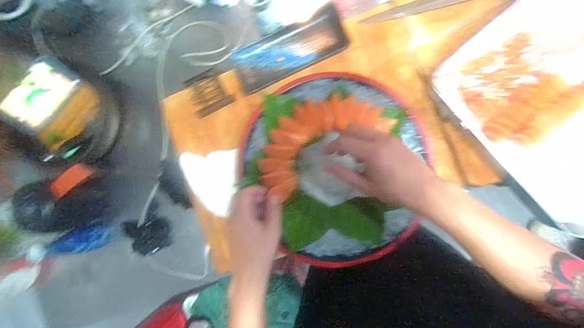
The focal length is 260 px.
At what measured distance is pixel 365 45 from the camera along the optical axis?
0.47m

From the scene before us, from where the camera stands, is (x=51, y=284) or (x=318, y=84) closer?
(x=318, y=84)

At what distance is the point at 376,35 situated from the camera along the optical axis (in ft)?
1.53

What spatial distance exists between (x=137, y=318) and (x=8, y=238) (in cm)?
51.6

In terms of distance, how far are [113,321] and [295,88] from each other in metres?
0.94

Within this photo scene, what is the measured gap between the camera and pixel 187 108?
0.52 meters

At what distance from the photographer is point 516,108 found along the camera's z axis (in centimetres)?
41.2

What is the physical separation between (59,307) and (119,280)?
182mm

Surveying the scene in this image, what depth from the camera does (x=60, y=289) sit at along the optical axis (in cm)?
66.0

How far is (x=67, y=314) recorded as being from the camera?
0.69 meters

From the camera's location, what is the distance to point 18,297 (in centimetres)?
57.4

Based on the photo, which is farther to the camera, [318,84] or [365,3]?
[365,3]

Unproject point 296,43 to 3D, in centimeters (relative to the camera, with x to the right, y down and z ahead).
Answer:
(0.8, -22.8, 49.0)

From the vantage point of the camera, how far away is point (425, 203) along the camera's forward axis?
11.49 inches

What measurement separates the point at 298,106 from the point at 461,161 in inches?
12.00

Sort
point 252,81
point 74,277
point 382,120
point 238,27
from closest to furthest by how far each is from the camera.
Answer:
point 382,120
point 252,81
point 238,27
point 74,277

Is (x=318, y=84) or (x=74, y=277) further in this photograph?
(x=74, y=277)

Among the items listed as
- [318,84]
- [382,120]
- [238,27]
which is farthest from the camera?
[238,27]

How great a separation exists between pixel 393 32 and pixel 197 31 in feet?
1.32

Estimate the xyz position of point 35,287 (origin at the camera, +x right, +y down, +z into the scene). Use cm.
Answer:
(-58.1, 28.1, 58.8)

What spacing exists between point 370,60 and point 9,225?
843 millimetres

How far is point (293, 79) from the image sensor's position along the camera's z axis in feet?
1.53

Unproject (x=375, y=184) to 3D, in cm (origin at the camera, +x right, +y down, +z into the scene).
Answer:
(10.2, 2.4, 31.3)
